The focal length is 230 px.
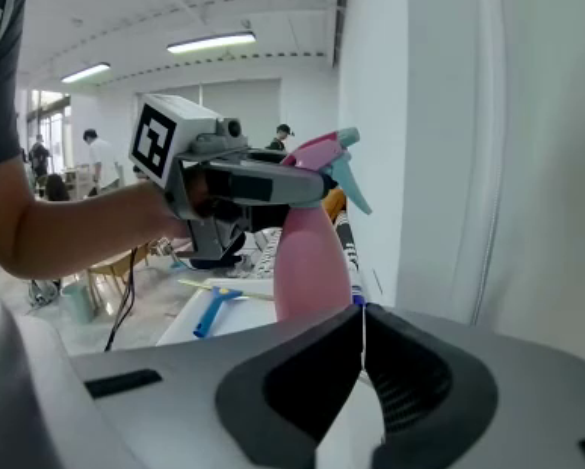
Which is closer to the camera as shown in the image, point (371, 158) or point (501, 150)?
point (501, 150)

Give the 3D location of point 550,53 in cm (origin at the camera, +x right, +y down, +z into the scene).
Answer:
(34.3, -24.4, 11.5)

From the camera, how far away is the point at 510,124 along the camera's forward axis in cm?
24.0

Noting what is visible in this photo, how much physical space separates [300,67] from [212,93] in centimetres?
157.6

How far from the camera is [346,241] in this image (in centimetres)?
128.3

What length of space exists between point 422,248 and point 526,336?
250 mm

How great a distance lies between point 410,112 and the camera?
0.978 feet

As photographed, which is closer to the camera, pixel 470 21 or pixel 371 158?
pixel 470 21

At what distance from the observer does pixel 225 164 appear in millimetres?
197

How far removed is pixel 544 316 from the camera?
210mm

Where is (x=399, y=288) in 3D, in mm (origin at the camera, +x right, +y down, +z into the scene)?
(202, 112, 414)

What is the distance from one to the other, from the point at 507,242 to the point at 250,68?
4198mm

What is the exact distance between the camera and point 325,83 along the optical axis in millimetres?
3154

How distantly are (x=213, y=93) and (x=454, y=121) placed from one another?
425.9cm

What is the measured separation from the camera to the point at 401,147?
344mm

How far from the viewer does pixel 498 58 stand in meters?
0.21

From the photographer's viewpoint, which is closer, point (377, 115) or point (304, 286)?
point (304, 286)
